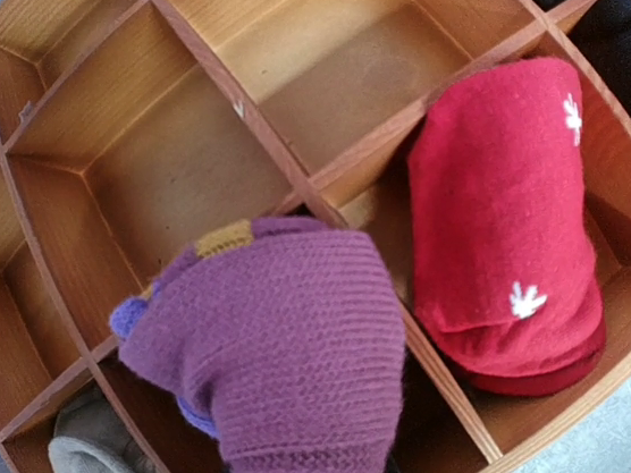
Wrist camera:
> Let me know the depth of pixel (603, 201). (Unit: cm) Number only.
10.6
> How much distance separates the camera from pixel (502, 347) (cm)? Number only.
8.4
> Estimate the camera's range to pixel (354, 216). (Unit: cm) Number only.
13.0
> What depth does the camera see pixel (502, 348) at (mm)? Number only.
84
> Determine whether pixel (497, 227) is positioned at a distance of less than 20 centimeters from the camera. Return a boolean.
true
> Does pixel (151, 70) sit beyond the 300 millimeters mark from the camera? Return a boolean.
false
